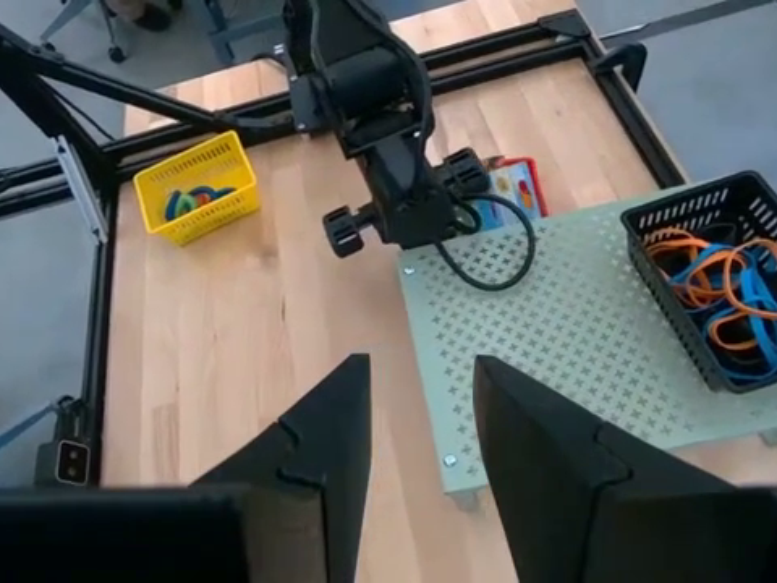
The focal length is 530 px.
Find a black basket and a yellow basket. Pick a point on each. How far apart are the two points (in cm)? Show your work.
Black basket: pixel (735, 200), depth: about 42.0 cm
Yellow basket: pixel (211, 164), depth: about 74.4 cm
Gap across the image: about 53.6 cm
Depth gap = 74.4 - 42.0 = 32.4 cm
Total distance = sqrt(gap across the image^2 + depth gap^2) = sqrt(53.6^2 + 32.4^2) = 62.6 cm
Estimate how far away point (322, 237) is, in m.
0.681
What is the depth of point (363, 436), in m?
0.087
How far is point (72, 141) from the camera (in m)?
0.713
